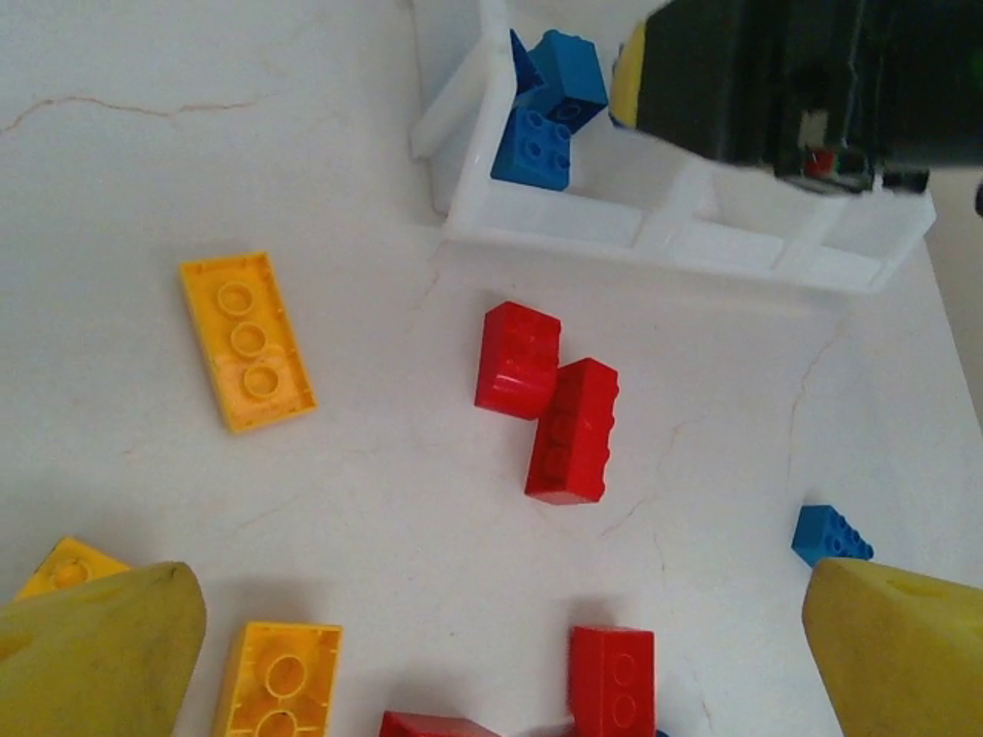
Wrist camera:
On the image's horizontal axis, does the red lego @ <519, 344> fall left or right of the blue brick @ <824, 533>? Return JSON. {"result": "left"}
Compared with 18 mm, is the red lego @ <519, 344> wider? Return JSON. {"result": true}
As the frame is displayed, does the blue brick @ <824, 533> sit down or up from the red lego @ <519, 344>? Return JSON. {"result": "down"}
